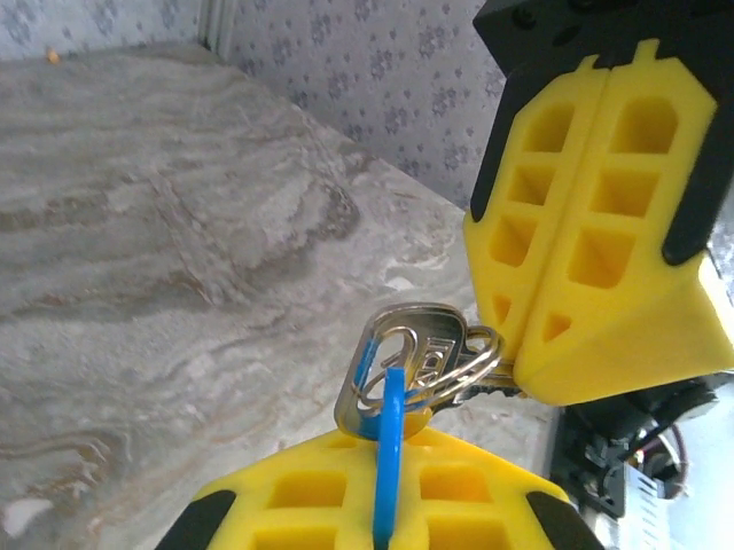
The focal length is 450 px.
Question: Estimate the camera's range to the spot at x=2, y=155.
Answer: About 41.9 centimeters.

Question: What is the depth value of the spot at x=634, y=100?
Answer: About 7.9 centimeters.

Question: Depth comparison between the spot at x=244, y=339 and the spot at x=538, y=281: which is farther?
Answer: The spot at x=244, y=339.

Question: which one is more distant the spot at x=251, y=209 or the spot at x=208, y=114
Answer: The spot at x=208, y=114.

Question: What's the distance from my viewpoint to the spot at x=631, y=281?
Answer: About 7.3 centimeters.

Question: Give an estimate of the distance between the spot at x=631, y=281 and the spot at x=634, y=100.
Answer: About 3.3 centimeters.

